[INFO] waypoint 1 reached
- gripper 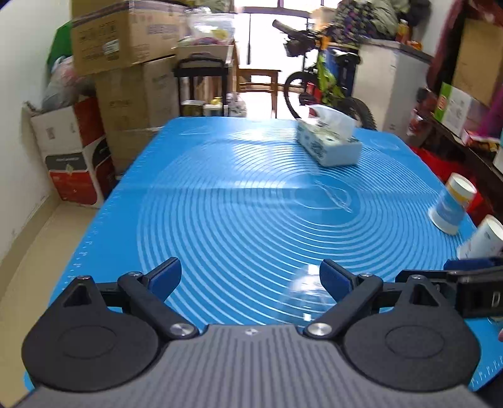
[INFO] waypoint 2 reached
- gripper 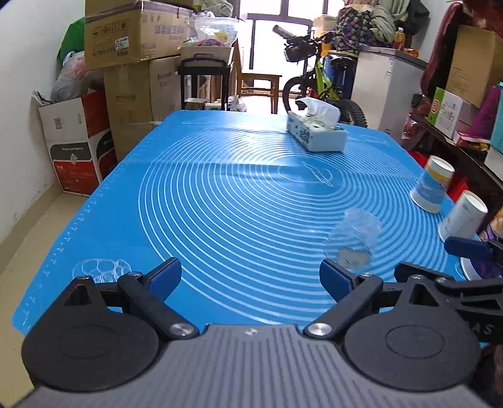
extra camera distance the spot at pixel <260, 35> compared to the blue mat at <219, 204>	2102 mm
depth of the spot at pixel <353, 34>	1486 mm
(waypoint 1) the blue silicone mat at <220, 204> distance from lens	331 mm
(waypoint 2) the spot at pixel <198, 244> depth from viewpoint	254 mm
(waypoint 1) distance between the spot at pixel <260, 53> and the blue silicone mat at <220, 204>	2927 mm
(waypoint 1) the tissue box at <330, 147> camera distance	396 mm
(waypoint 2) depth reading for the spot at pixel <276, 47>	2511 mm
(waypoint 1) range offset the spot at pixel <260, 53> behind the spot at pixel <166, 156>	2099 mm
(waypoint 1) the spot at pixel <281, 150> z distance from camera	464 mm
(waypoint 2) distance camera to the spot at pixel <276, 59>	2603 mm
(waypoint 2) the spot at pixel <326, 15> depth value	1839 mm
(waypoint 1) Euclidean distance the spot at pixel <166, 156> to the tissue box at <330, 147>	311 mm
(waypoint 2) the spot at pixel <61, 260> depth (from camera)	206 mm
